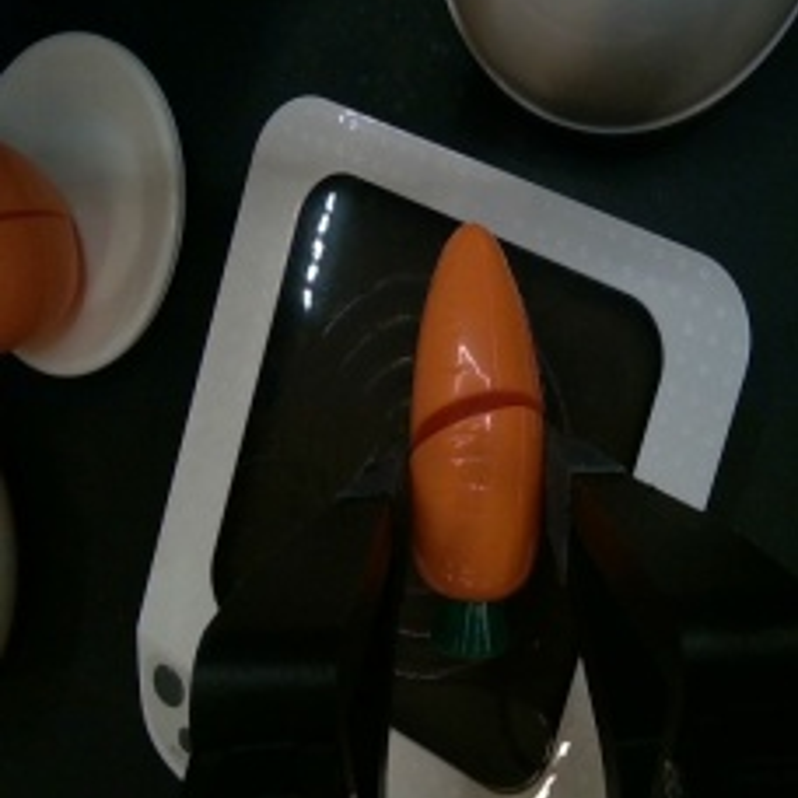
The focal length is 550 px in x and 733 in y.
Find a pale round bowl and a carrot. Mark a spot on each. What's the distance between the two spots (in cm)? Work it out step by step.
Pale round bowl: at (635, 29), depth ~ 14.9 cm
Carrot: at (474, 379), depth ~ 13.5 cm
Offset across the image ~ 8.5 cm
Depth offset = 14.9 - 13.5 = 1.4 cm
Distance = sqrt(offset across the image**2 + depth offset**2) = sqrt(8.5**2 + 1.4**2) = 8.6 cm
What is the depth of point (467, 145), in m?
0.188
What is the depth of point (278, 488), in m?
0.180
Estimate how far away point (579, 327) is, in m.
0.160
